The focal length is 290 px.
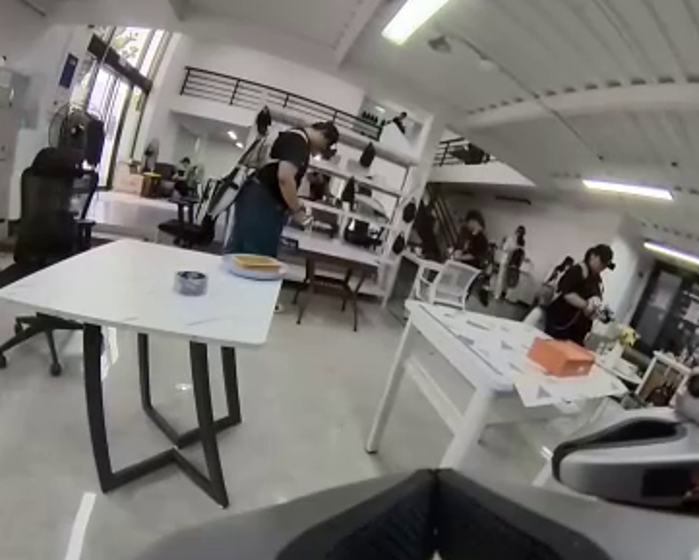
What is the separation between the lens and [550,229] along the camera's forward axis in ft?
16.858

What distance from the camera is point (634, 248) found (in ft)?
13.682

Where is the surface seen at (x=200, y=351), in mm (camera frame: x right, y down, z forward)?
(-416, 183, 780)

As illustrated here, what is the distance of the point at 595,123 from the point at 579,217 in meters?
3.000

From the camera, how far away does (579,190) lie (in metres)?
4.134

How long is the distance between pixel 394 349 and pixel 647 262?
6.279m

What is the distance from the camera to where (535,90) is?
2.439 m

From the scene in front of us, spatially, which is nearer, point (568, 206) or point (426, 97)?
point (426, 97)

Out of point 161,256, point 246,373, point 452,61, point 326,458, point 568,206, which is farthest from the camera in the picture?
point 568,206

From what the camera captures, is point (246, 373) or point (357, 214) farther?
point (357, 214)

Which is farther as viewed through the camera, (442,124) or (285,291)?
(442,124)

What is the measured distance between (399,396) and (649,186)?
346.4cm

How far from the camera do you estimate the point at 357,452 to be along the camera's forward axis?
50.10 inches

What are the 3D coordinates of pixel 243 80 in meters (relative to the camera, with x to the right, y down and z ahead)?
(-2.978, -5.267, 7.280)

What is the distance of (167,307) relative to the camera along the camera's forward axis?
2.209 ft

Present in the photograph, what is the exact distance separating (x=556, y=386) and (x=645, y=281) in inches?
268.15

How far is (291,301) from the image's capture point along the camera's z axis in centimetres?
312.3

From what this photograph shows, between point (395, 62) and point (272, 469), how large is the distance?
407.3 centimetres

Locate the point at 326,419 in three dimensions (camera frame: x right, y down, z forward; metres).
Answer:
(-0.149, 0.739, 1.476)

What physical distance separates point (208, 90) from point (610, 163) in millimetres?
9125

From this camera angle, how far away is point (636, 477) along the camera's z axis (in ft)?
0.271

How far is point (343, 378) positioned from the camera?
1907 mm

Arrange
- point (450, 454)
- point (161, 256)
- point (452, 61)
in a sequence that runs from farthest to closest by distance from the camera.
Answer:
point (452, 61) → point (161, 256) → point (450, 454)
